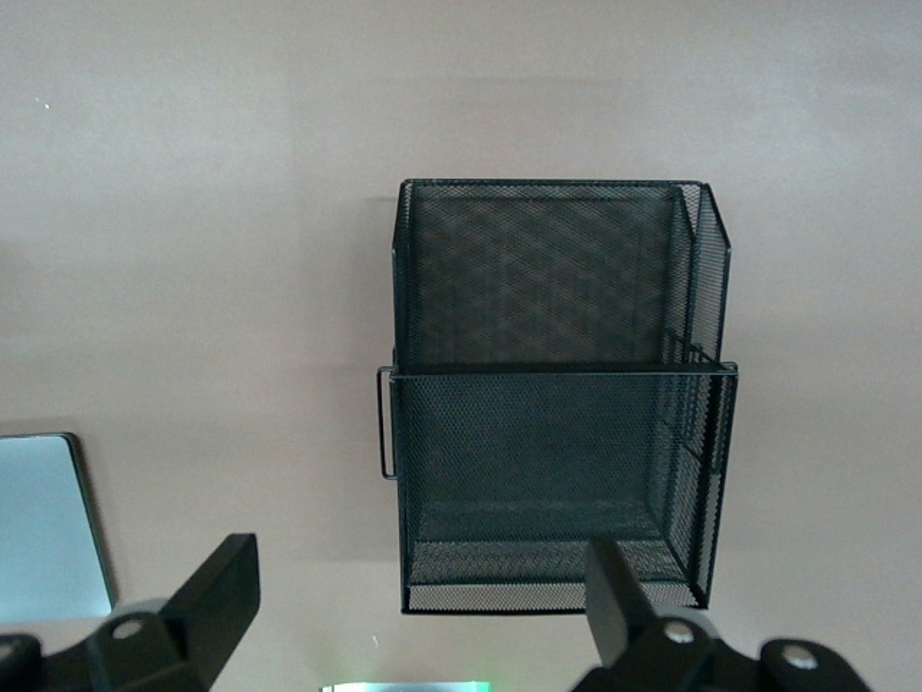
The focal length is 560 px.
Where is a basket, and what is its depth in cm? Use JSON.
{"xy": [562, 389], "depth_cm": 54.9}
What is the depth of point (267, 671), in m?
0.63
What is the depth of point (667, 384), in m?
0.53
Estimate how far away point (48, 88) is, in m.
0.48
